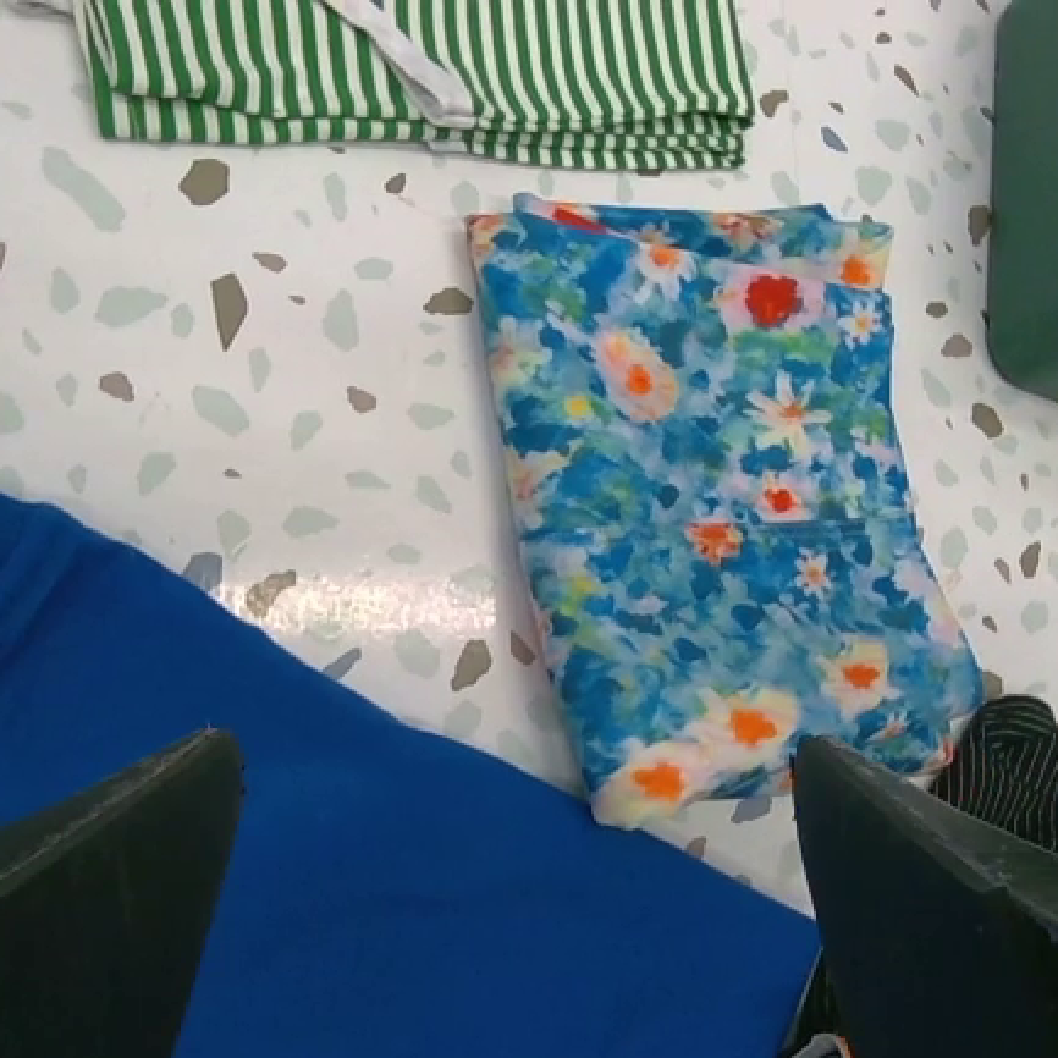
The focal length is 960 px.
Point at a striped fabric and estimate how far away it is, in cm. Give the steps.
Pixel: (570, 84)
Edges: (94, 84), (748, 84)
Span in the image = 748 - 94 = 654 px
Real span ≈ 25.1 cm
Distance from the camera = focal length × real span / span in the image = 960 × 25.1 / 654 = 36.8 cm
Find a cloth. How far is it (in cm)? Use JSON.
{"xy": [734, 587], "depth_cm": 35.5}
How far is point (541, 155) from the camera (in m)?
0.371
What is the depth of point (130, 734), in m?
0.281
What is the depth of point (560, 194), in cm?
37.8
